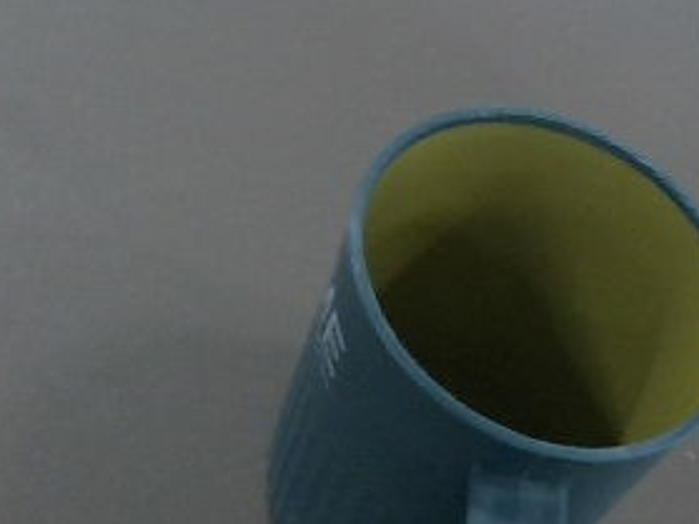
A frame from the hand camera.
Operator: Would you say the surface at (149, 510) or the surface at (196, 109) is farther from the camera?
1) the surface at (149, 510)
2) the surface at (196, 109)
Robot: 2)
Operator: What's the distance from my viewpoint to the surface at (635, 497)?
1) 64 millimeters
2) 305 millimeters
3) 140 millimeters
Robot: 2)
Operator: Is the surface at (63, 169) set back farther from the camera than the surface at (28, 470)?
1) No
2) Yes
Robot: 2)
